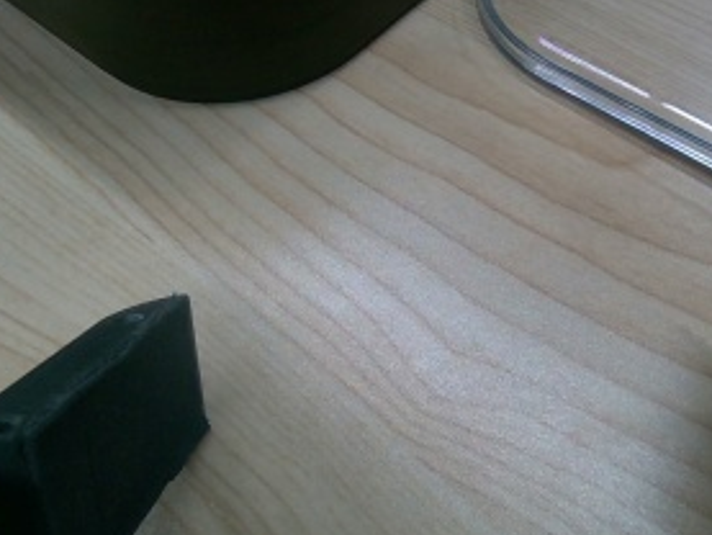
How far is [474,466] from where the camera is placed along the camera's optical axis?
9.2 cm

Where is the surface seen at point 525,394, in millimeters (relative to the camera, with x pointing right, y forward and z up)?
(30, 96, -23)

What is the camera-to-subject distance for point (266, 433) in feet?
0.327

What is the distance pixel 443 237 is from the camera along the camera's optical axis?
11.3 cm

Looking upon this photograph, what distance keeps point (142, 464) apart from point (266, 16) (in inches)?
3.45

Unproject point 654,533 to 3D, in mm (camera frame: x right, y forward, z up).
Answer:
(48, 83, -43)

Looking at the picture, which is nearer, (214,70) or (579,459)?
(579,459)

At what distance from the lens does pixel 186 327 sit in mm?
83

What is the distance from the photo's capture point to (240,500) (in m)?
0.095

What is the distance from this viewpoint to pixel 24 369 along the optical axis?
0.368 ft

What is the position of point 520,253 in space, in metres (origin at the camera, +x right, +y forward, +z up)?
(0.033, 0.109, 0.003)

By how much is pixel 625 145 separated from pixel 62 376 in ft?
0.370

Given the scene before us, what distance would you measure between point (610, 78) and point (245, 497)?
0.391 ft

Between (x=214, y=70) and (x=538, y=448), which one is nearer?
(x=538, y=448)

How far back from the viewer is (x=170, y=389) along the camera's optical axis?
7.9cm

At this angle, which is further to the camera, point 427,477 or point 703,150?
point 703,150

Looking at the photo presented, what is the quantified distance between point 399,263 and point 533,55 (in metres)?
0.064

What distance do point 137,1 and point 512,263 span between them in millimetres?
88

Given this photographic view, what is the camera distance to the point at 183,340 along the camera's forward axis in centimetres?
8.2

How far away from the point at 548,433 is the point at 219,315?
6.5cm

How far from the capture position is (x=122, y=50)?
130mm
